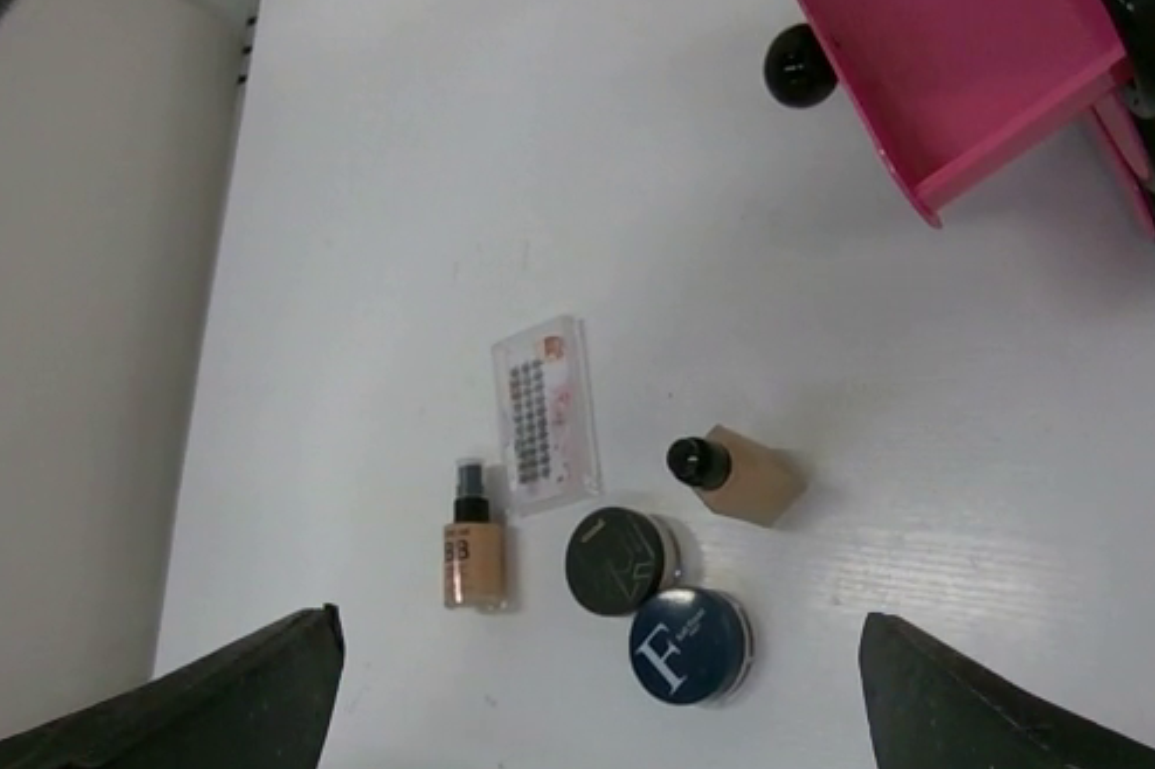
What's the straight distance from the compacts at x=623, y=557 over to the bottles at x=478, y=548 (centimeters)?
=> 10.6 centimeters
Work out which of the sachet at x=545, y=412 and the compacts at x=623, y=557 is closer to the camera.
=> the compacts
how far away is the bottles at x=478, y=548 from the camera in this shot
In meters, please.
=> 0.565 meters
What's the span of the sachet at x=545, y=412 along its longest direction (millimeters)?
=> 121 millimeters
